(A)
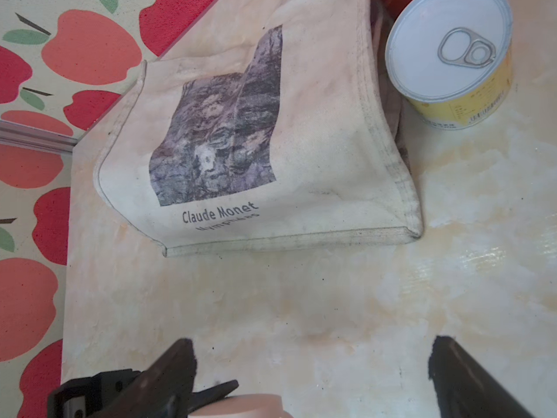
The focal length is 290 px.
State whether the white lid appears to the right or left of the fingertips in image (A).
Right.
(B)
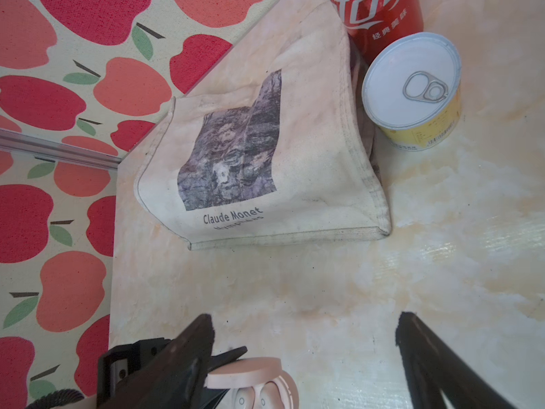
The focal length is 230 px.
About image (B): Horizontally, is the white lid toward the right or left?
Right.
